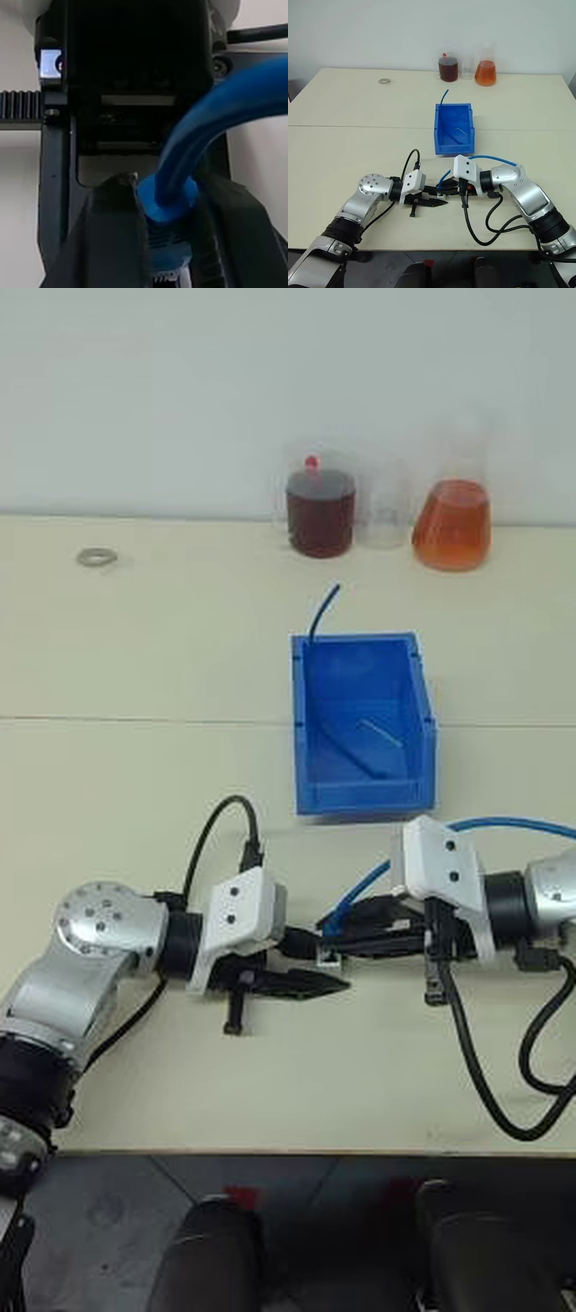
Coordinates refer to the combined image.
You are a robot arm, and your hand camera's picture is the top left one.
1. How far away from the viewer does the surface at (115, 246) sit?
Approximately 7.2 centimetres.
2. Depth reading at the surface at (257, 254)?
The depth is 7.1 centimetres.
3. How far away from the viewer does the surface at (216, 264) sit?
7.2 centimetres or so.
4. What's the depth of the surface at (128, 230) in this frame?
Maybe 7.4 centimetres.
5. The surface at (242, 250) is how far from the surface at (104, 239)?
Somewhere around 1.7 centimetres.
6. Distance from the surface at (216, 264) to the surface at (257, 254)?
Roughly 0.5 centimetres.
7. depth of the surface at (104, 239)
Looks like 7.2 centimetres.
